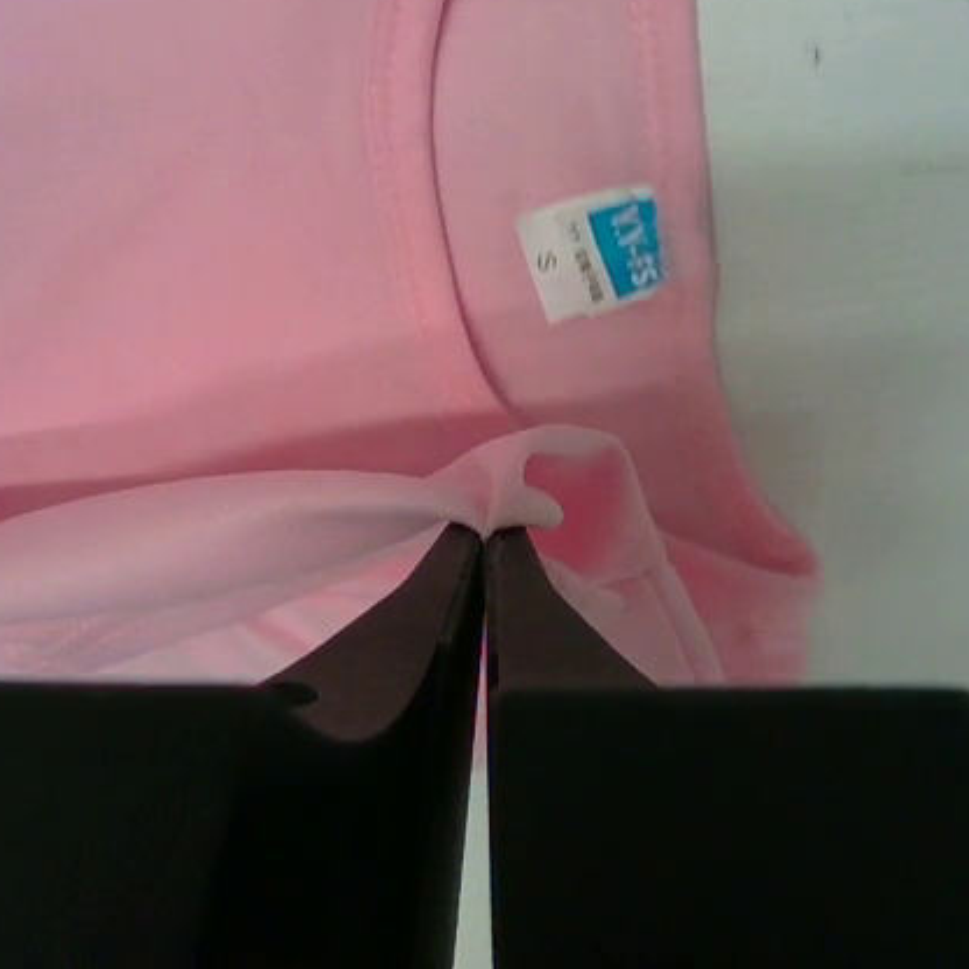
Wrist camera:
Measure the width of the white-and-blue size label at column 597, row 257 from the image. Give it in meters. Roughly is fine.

about 0.03 meters

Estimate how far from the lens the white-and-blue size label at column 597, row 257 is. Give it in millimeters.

about 189 millimeters

